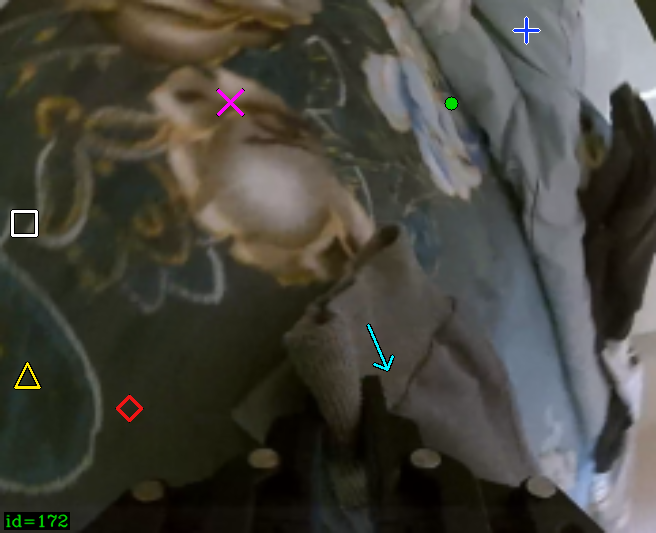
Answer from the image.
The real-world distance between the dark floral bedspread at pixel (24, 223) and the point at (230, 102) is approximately 9 cm.
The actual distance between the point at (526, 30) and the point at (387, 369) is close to 34 cm.
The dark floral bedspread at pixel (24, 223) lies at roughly 8 cm from the camera.
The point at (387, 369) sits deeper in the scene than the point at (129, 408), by 7 cm.
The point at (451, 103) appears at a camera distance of 30 cm.
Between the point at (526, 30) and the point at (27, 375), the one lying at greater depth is the point at (526, 30).
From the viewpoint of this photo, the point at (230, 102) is 14 cm away.
